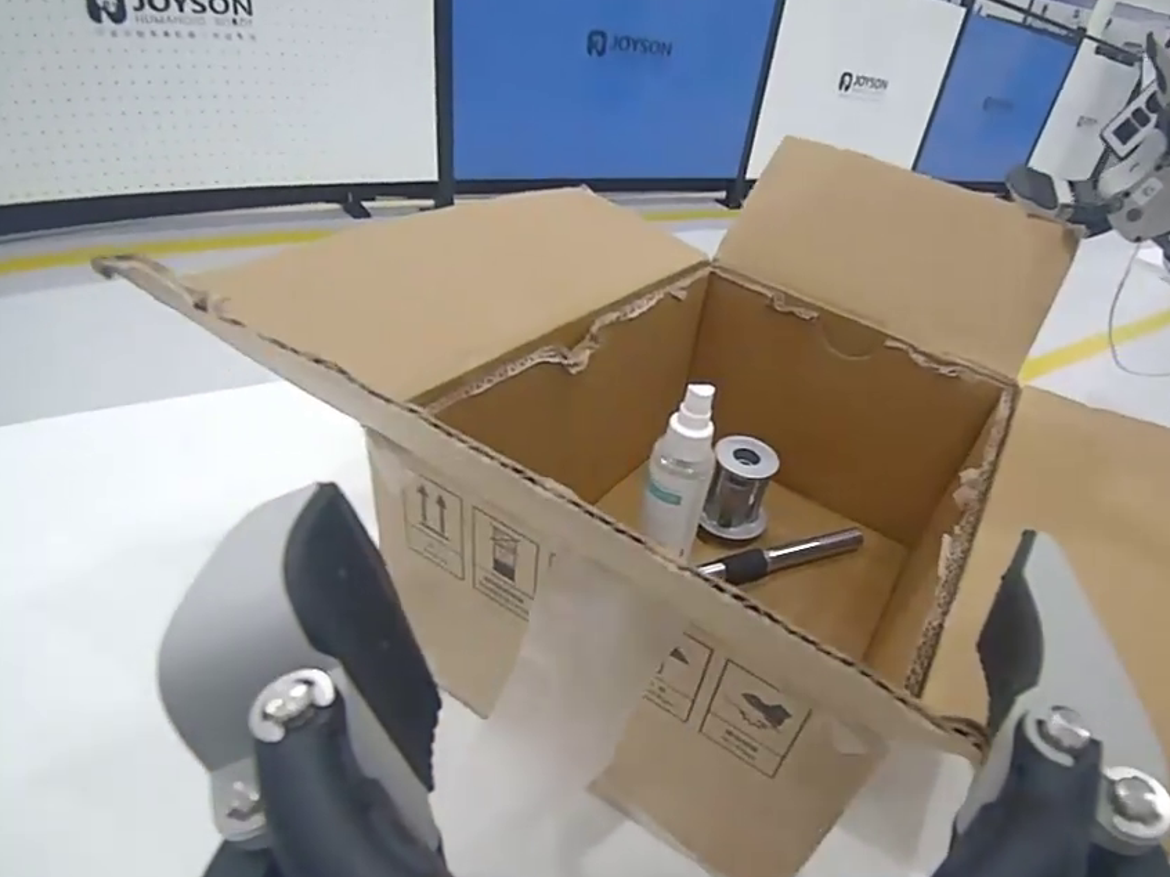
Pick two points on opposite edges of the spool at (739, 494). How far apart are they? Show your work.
Physical size ≈ 7.8 cm
Edge pixels: (729, 543), (751, 437)
Size in pixels = √((751 - 729)² + (543 - 437)²) = 108 px
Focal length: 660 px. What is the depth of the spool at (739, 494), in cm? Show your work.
Depth = focal length × physical size / size in pixels = 660 × 7.8 / 108 = 47.7 cm
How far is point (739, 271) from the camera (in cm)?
48.1
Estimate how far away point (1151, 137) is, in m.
0.45
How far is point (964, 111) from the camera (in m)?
4.04
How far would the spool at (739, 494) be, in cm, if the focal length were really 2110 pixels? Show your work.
Depth = focal length × physical size / size in pixels = 2110 × 7.8 / 108 = 152.4 cm
